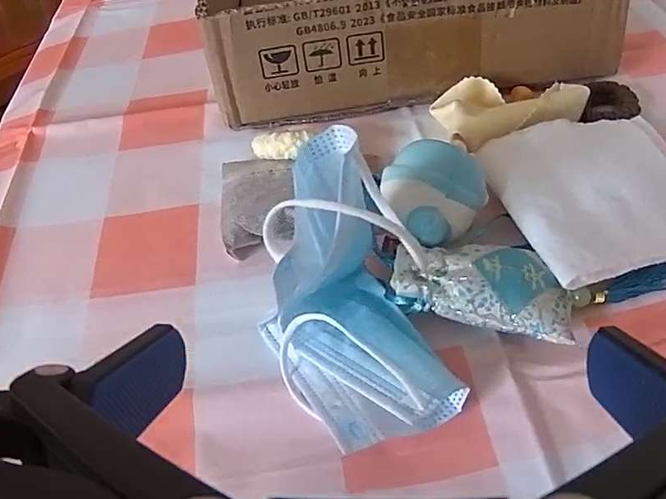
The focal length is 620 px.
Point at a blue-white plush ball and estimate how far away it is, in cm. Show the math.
Location: (436, 193)
Edge pixels: (398, 151), (471, 224)
Apparent size = sqrt((471 - 398)^2 + (224 - 151)^2) = 103 px
True size ≈ 4.6 cm
Distance from the camera = focal length * true size / apparent size = 620 * 4.6 / 103 = 27.7 cm
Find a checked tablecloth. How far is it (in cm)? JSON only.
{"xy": [79, 208], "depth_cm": 31.9}
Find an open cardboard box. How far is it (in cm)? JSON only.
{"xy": [412, 17], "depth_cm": 33.2}
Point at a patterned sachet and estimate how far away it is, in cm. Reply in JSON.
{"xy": [494, 282], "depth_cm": 24.2}
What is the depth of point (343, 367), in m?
0.223
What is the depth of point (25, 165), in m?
0.343
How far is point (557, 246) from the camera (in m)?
0.255
